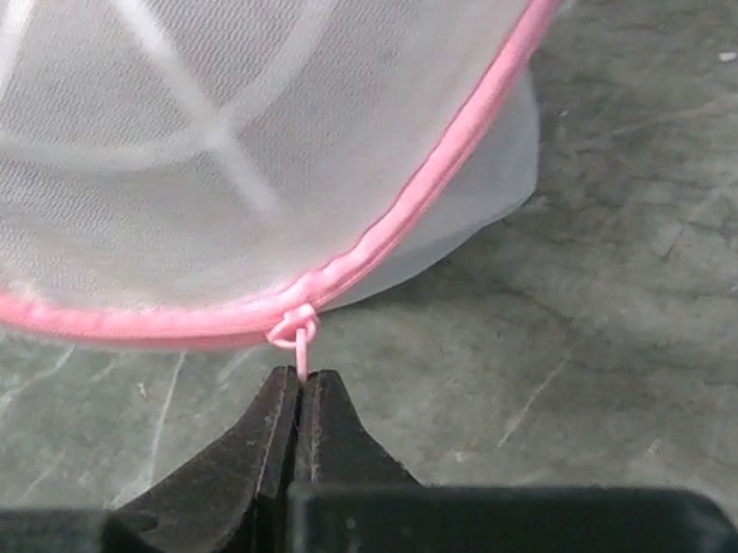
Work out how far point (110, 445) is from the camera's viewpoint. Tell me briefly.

25.3 cm, roughly.

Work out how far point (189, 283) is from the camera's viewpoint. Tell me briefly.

15.1 cm, roughly.

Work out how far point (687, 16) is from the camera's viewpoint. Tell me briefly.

22.9 cm, roughly.

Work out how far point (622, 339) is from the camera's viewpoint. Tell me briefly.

21.3 cm, roughly.

